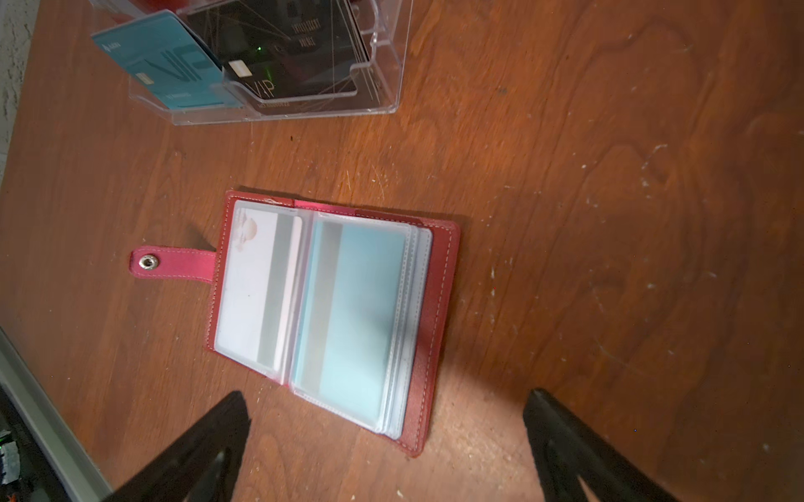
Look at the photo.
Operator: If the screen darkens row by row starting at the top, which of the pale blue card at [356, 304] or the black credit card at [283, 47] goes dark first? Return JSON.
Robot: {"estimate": "the black credit card"}
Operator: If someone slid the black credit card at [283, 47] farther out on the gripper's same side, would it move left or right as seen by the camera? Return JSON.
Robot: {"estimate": "left"}
